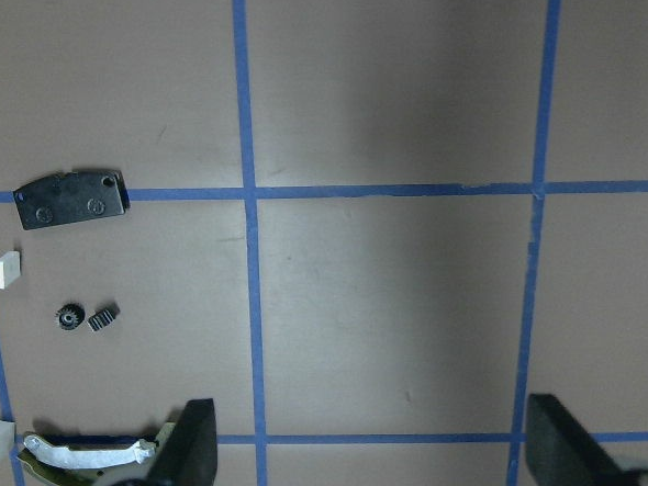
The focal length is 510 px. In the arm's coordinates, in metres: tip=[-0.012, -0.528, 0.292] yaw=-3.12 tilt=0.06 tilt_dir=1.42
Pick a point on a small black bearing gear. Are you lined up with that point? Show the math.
Small black bearing gear: at (69, 316)
Going straight down, the gripper lands at: (348, 234)
Gap right in the picture ~ -0.250 m
Gap up in the picture ~ -0.070 m
Picture right, in the arm's axes = (cos(yaw), sin(yaw)) = (cos(-3.12), sin(-3.12)) = (-1.000, -0.022)
Picture up, in the arm's axes = (-sin(yaw), cos(yaw)) = (0.022, -1.000)
Move = gap right * picture right + gap up * picture up = -0.250 * (-1.000, -0.022) + (-0.070) * (0.022, -1.000) = (0.248, 0.076) m
Goal = tip + move = (-0.012, -0.528) + (0.248, 0.076) = (0.236, -0.452) m
Distance to move = sqrt(0.248**2 + 0.076**2) = 0.259 m
Lined up (within 0.02 m)? 0.259 >= 0.02, so no
